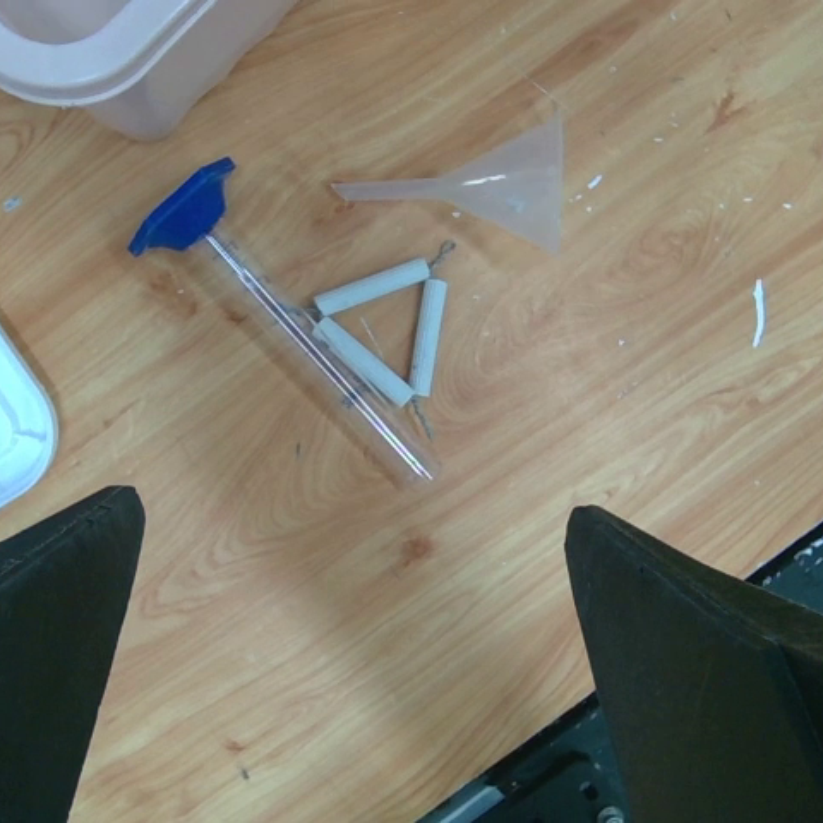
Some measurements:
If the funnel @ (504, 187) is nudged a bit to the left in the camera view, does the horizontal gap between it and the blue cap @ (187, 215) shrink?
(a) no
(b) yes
b
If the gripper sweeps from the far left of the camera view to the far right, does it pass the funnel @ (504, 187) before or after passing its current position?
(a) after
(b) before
a
